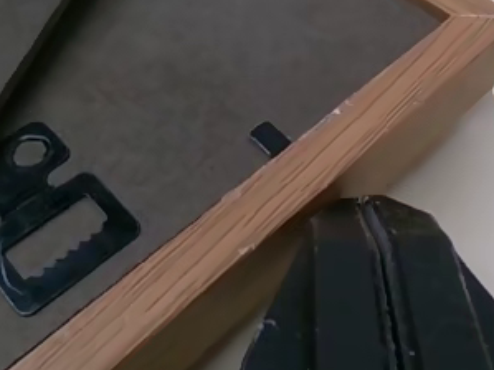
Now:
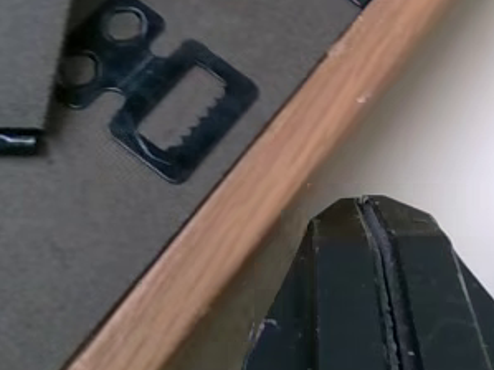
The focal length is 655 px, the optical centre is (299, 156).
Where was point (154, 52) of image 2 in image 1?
moved
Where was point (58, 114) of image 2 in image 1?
moved
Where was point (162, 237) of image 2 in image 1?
moved
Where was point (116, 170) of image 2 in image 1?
moved
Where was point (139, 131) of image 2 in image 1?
moved
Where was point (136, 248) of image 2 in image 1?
moved
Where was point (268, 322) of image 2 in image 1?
on the gripper
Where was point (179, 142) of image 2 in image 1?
moved
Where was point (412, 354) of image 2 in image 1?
on the gripper
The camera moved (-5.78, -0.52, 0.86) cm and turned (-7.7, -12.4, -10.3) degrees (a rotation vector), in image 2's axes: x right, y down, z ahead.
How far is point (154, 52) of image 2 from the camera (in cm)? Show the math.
Same point in image 1: it moved, so can't triangulate
Depth by eye ≈ 10.2 cm
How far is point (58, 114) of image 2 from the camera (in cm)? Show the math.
Same point in image 1: it moved, so can't triangulate
Depth by eye ≈ 9.7 cm
